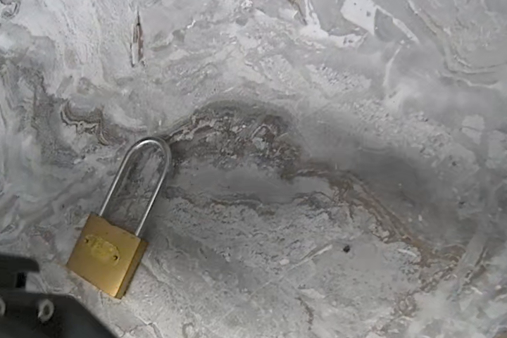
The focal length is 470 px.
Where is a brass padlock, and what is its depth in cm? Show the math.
Location: (106, 255)
Endpoints: (92, 284), (161, 139)
Apparent size = sqrt((161 - 92)**2 + (284 - 139)**2) = 161 px
Real size ~ 11.6 cm
Distance = focal length * real size / apparent size = 470 * 11.6 / 161 = 33.9 cm
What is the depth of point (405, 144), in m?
0.284
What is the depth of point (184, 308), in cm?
32.7
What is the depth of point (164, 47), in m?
0.396
